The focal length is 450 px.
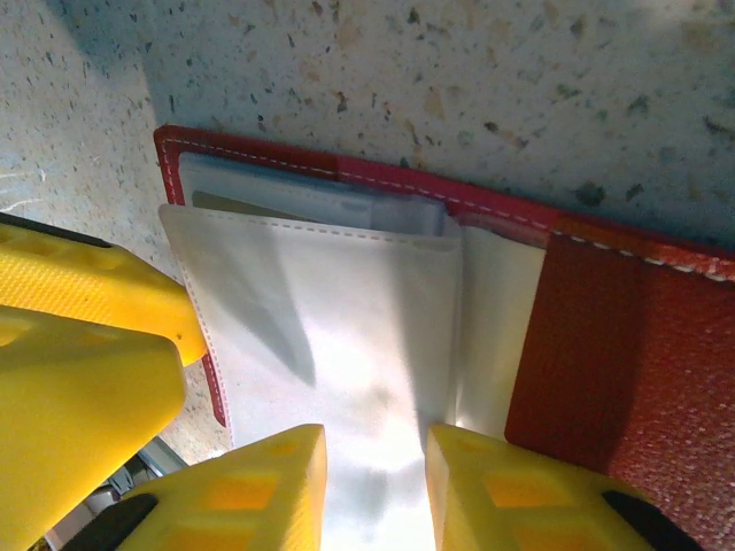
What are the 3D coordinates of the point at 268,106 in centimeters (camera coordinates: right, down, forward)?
(-2.1, -3.7, 9.5)

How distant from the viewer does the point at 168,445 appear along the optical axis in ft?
0.865

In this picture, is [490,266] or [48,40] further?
[48,40]

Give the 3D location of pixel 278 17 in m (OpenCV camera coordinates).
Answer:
(-0.017, -0.049, 0.084)

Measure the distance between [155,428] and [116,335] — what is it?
0.72 inches

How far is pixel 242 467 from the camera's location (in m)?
0.071

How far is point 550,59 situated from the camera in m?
0.059

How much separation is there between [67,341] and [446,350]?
64 mm

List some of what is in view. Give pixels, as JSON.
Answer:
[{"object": "clear pocket leaf", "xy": [333, 321]}]

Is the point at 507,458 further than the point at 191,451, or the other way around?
the point at 191,451

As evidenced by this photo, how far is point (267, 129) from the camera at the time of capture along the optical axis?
0.098 metres

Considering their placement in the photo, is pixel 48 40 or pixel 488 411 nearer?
pixel 488 411

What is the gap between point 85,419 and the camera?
0.232 feet

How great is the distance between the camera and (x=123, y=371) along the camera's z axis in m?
0.075

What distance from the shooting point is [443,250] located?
2.87 inches

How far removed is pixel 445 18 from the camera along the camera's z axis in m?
0.065

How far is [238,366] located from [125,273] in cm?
3.7
